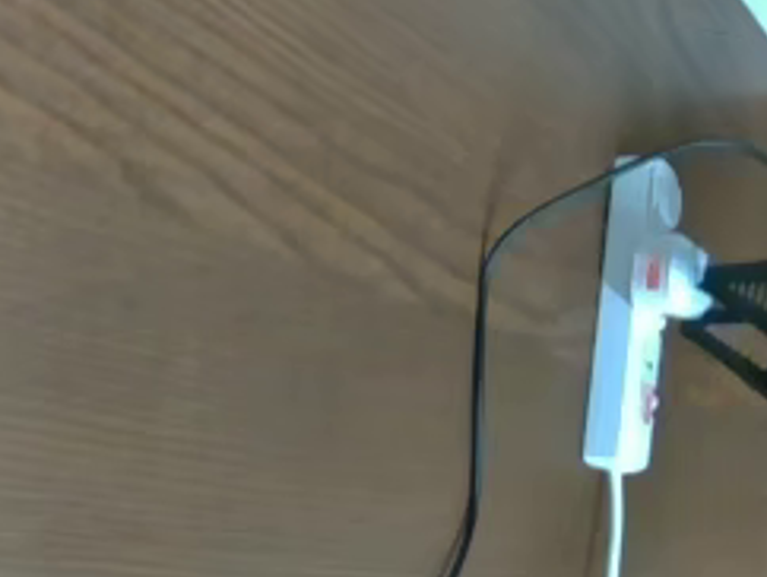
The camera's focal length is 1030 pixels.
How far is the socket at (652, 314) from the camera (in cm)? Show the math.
Physical size ≈ 20.2 cm
Edges: (635, 473), (669, 167)
Apparent size = sqrt((669 - 635)^2 + (473 - 167)^2) = 308 px
Depth = focal length * physical size / apparent size = 1030 * 20.2 / 308 = 67.6 cm
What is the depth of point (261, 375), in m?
0.42
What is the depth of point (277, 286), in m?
0.43
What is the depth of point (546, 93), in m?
0.61
